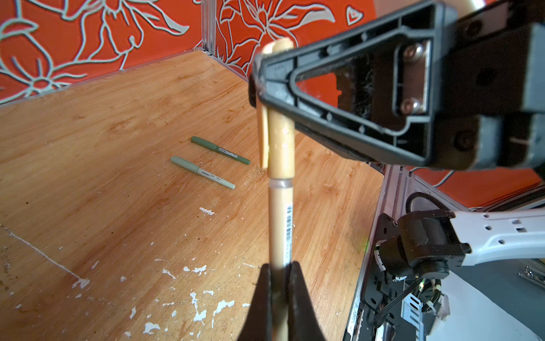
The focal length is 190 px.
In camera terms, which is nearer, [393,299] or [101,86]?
[393,299]

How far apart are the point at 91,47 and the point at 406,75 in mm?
648

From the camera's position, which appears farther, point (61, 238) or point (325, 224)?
point (325, 224)

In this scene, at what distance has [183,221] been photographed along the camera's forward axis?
1.085ft

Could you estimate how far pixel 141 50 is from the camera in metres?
0.540

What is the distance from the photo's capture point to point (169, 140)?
1.362 feet

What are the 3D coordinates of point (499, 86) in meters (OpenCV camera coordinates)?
(0.085, -0.028, 0.073)

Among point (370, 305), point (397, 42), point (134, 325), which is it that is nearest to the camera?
point (397, 42)

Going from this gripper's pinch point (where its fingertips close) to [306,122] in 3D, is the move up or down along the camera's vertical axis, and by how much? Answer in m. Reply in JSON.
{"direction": "up", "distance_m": 0.068}

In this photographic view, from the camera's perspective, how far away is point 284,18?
53.9 centimetres

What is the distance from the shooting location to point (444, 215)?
29.6 centimetres

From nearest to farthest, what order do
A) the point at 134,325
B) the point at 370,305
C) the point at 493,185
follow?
the point at 134,325 < the point at 370,305 < the point at 493,185

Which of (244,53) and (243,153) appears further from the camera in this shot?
(244,53)

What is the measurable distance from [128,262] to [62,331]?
81mm

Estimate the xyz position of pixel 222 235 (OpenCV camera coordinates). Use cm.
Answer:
(-9.5, 11.7, 33.5)

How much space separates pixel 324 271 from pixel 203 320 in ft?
0.677

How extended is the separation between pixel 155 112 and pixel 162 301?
368 mm

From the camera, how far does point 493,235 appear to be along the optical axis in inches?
10.19

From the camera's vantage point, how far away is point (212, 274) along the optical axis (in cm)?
29.8

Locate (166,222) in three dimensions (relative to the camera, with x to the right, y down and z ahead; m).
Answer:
(-0.187, 0.092, 0.322)

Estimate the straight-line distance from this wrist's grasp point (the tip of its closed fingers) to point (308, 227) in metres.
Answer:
0.308

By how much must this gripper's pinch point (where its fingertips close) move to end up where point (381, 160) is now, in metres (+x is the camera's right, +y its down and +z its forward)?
(0.054, -0.052, 0.003)

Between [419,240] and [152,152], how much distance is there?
0.499 metres

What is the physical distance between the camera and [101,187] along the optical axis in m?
0.325

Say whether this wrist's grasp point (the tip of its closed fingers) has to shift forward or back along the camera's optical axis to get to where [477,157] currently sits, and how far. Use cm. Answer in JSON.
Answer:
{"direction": "back", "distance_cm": 2.2}

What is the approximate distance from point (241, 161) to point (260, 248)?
0.180 meters

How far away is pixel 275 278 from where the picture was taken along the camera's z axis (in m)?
0.086
